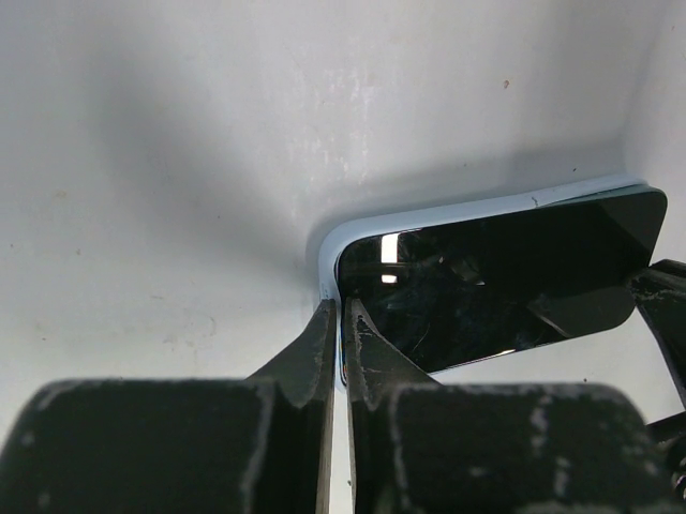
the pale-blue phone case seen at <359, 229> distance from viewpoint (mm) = 142
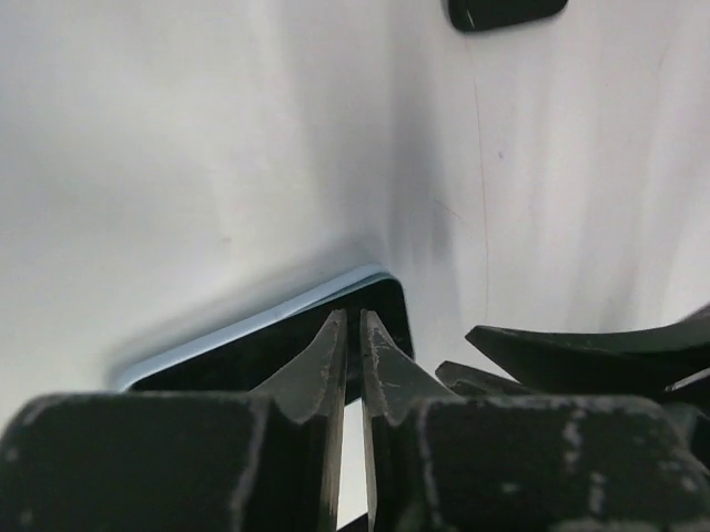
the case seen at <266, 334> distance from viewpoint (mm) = 214
